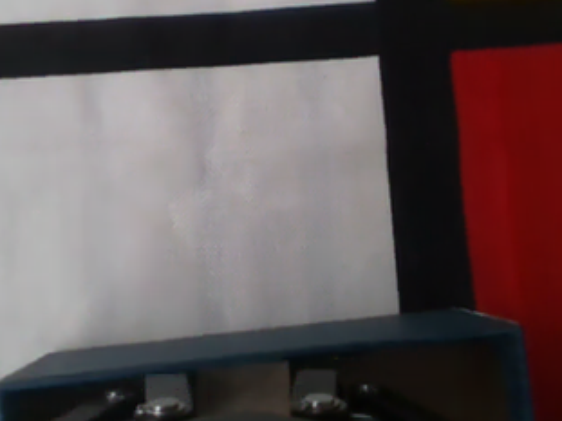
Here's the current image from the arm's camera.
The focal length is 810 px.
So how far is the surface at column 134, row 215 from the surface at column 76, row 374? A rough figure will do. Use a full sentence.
distance from the surface at column 134, row 215 to the surface at column 76, row 374 is roughly 0.09 m
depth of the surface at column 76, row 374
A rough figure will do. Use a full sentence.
The camera sees the surface at column 76, row 374 at a depth of 0.21 m.
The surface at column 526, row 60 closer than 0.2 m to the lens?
no
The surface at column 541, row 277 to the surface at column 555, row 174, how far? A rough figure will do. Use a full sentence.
The vector from the surface at column 541, row 277 to the surface at column 555, row 174 has a length of 0.04 m.
